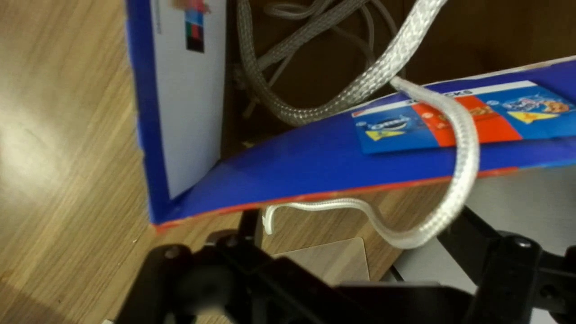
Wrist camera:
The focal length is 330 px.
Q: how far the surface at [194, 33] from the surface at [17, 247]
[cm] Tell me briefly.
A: Just about 34.8 cm.
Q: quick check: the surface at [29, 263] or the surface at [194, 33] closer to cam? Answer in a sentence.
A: That would be the surface at [194, 33].
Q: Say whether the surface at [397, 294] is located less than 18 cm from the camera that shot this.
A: yep
